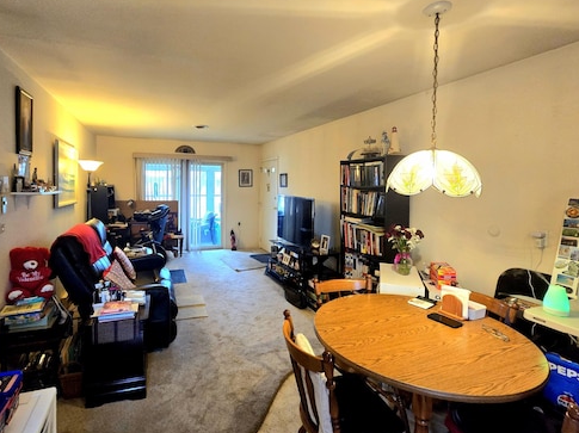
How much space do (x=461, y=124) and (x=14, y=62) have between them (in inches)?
143

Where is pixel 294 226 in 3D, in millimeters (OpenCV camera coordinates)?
(35, 119, 4377)

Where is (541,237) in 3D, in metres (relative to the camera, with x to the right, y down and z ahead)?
(1.68, 0.13, 2.29)

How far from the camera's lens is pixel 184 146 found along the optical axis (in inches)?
239

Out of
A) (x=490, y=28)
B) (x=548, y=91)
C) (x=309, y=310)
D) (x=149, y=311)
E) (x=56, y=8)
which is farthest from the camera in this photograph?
(x=309, y=310)

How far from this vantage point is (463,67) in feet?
8.07

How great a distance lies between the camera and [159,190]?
19.8 ft

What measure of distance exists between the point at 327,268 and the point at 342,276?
1.19 ft

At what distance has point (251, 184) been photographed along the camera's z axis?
6.89 m

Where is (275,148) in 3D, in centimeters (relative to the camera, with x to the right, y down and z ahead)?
(-33, -140, 613)

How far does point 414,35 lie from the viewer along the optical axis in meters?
1.93

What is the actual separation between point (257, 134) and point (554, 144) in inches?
161

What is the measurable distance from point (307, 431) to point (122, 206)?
558cm

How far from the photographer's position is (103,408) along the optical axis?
6.35ft

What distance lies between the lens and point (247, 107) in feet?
11.7

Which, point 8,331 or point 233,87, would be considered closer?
point 8,331

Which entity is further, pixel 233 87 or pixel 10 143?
pixel 233 87

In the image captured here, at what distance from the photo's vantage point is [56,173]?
302 cm

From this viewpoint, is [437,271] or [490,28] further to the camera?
[437,271]

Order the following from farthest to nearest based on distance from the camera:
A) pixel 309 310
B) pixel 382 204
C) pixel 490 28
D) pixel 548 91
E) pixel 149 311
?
1. pixel 309 310
2. pixel 382 204
3. pixel 149 311
4. pixel 548 91
5. pixel 490 28

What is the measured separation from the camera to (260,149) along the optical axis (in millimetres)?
6825

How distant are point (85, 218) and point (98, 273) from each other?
8.98ft

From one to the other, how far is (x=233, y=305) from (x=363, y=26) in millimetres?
3084
